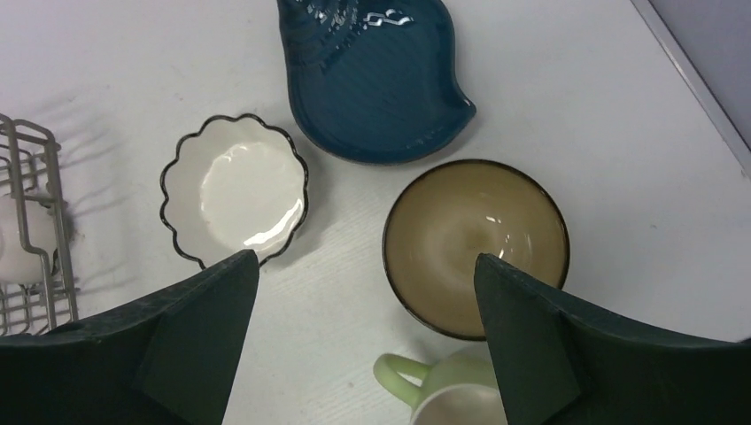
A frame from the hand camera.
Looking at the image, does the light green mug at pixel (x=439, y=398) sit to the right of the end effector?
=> Yes
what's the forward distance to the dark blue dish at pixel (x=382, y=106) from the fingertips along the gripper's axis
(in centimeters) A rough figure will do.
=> About 21 cm.
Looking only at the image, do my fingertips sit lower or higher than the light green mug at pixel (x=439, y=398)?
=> In the image, the fingertips appear higher than the light green mug at pixel (x=439, y=398).
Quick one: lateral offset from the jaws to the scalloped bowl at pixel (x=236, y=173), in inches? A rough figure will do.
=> Should be 5 in left.
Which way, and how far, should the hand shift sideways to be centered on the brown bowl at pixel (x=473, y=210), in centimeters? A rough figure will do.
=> 9 cm right, roughly.
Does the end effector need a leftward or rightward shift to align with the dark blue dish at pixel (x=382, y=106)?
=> Right.
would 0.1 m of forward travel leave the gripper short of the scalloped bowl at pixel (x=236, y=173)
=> Yes
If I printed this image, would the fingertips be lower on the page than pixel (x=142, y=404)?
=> No.
